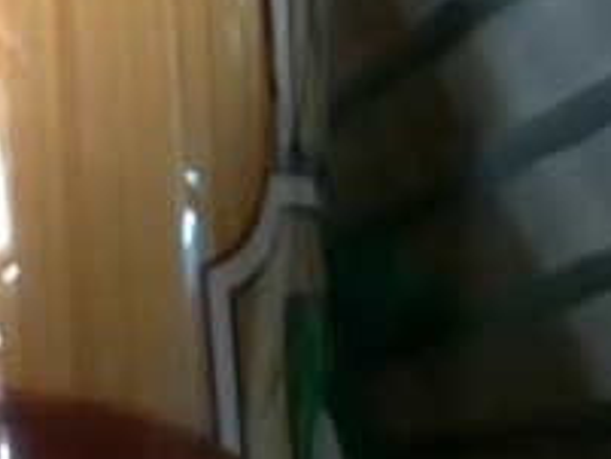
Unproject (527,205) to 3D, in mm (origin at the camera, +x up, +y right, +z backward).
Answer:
(6, 54, -261)

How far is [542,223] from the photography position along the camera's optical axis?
0.259 meters

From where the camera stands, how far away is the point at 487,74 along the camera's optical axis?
254mm

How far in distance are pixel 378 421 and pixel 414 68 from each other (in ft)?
0.399

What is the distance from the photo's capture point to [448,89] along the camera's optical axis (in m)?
0.264

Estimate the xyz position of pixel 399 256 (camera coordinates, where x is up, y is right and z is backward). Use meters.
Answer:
(-0.008, 0.026, -0.302)

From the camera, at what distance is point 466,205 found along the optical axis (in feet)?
0.905

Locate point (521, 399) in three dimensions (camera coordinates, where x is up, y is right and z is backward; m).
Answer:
(-0.048, 0.058, -0.286)

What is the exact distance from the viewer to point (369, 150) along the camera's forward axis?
296mm

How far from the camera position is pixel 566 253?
0.257 metres

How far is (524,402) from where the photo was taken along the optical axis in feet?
0.939

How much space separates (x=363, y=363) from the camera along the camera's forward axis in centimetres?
32.5

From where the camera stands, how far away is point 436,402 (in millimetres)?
312
